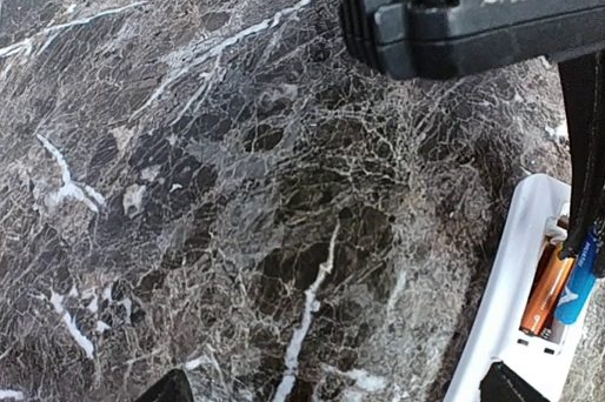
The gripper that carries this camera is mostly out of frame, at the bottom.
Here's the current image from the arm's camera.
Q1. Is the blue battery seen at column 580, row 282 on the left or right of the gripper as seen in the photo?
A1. Right

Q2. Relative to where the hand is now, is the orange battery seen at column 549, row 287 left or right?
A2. Right

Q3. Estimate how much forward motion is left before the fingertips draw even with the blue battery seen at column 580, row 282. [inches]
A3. Roughly 1.4 inches

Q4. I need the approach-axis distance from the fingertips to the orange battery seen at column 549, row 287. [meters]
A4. Roughly 0.055 meters

